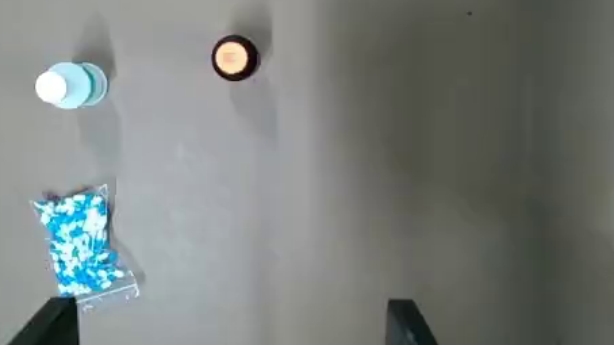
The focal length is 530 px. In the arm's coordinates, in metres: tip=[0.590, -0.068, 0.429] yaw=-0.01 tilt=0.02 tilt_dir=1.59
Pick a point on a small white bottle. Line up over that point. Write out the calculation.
Small white bottle: pixel (69, 85)
Going straight down, the gripper lands at: (262, 143)
Error right in the picture ≈ -0.183 m
Error up in the picture ≈ 0.064 m
Picture right, in the arm's axes = (cos(yaw), sin(yaw)) = (cos(-0.01), sin(-0.01)) = (1.000, -0.010)
Picture up, in the arm's axes = (-sin(yaw), cos(yaw)) = (0.010, 1.000)
Move = error right · picture right + error up · picture up = -0.183 · (1.000, -0.010) + 0.064 · (0.010, 1.000) = (-0.182, 0.066) m
New position = tip + move = (0.590, -0.068) + (-0.182, 0.066) = (0.408, -0.002) m
Distance to move = √((-0.182)² + 0.066²) = 0.194 m
Lined up before moving (within 0.02 m)? 0.194 ≥ 0.02, so no
